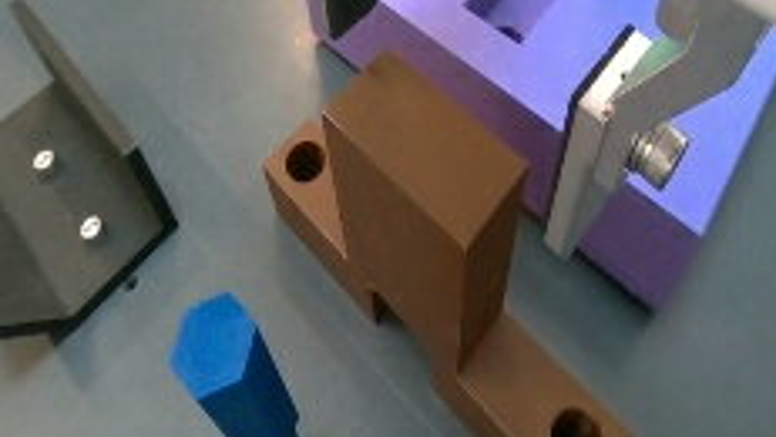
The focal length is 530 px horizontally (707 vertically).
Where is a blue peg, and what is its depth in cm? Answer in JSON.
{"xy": [243, 388], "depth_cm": 13.3}
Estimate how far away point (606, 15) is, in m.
0.25
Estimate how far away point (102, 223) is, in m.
0.26
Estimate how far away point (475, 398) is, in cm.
19.7
